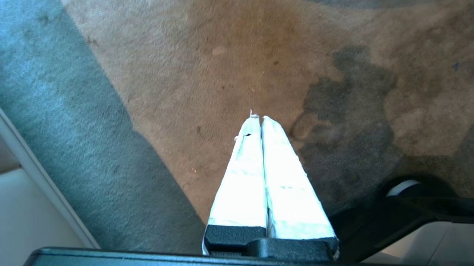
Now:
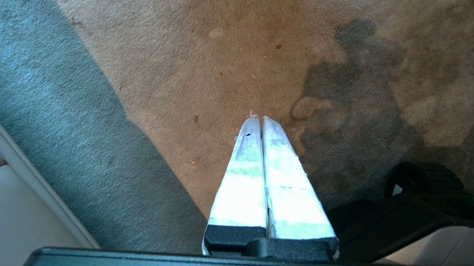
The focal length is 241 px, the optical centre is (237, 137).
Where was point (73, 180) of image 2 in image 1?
[78, 188]
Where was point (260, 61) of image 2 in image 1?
[259, 76]
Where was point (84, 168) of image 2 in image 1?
[90, 176]
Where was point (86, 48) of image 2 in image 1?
[99, 64]
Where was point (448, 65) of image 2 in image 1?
[431, 80]
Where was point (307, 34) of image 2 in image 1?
[302, 52]
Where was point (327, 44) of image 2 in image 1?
[320, 61]
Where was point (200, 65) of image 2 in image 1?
[204, 80]
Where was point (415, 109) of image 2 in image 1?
[404, 121]
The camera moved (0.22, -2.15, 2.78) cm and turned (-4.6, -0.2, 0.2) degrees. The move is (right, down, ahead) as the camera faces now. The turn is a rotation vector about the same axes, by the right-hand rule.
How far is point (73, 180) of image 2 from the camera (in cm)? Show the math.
In image 1: (78, 188)
Lens distortion: small
Corrected for the turn = (78, 188) rotated by (4.6, 0.2, -0.2) degrees = (82, 169)
Disparity in y = 169 − 180 = -11 px
Pixels from centre = 169 − 137 = 32 px
Depth = (focal length × move down − pixels from centre × move ahead) / disparity = (241 × (-2.15) − 32 × 2.78) / (-11) = (-518.15 − 88.96) / (-11) = -607.11 / (-11) = 55.2 cm
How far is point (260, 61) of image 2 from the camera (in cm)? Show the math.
In image 1: (259, 76)
Lens distortion: small
Corrected for the turn = (259, 76) rotated by (4.6, 0.2, -0.2) degrees = (260, 55)
Disparity in y = 55 − 61 = -6 px, too small to triangulate
Estimated depth ≈ 46.8 cm
